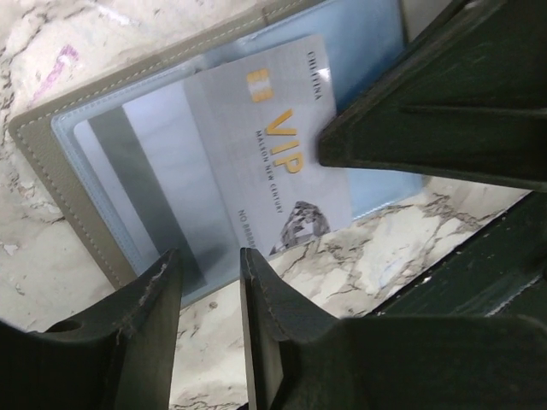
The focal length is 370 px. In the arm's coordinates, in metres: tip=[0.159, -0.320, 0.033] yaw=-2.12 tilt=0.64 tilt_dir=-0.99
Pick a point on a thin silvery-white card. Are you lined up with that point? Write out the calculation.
Thin silvery-white card: at (261, 100)
Spot straight below the gripper: (206, 246)
Error right in the image: about 0.020 m
Error up in the image: about 0.061 m
Image right, in the arm's axes = (cos(yaw), sin(yaw)) = (cos(-2.12), sin(-2.12)) = (-0.522, -0.853)
Image up, in the arm's axes = (-sin(yaw), cos(yaw)) = (0.853, -0.522)
Move = error right * image right + error up * image up = 0.020 * (-0.522, -0.853) + 0.061 * (0.853, -0.522) = (0.042, -0.049) m
New position = tip + move = (0.159, -0.320) + (0.042, -0.049) = (0.201, -0.369) m
Distance to move = sqrt(0.042^2 + (-0.049)^2) = 0.065 m
Lined up (within 0.02 m)? 0.065 >= 0.02, so no
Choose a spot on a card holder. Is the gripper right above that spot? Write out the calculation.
Card holder: at (356, 25)
Spot straight below the gripper: (206, 246)
Error right in the image: about 0.065 m
Error up in the image: about 0.090 m
Image right, in the arm's axes = (cos(yaw), sin(yaw)) = (cos(-2.12), sin(-2.12)) = (-0.522, -0.853)
Image up, in the arm's axes = (-sin(yaw), cos(yaw)) = (0.853, -0.522)
Move = error right * image right + error up * image up = 0.065 * (-0.522, -0.853) + 0.090 * (0.853, -0.522) = (0.043, -0.102) m
New position = tip + move = (0.159, -0.320) + (0.043, -0.102) = (0.202, -0.422) m
Distance to move = sqrt(0.043^2 + (-0.102)^2) = 0.111 m
Lined up (within 0.02 m)? 0.111 >= 0.02, so no
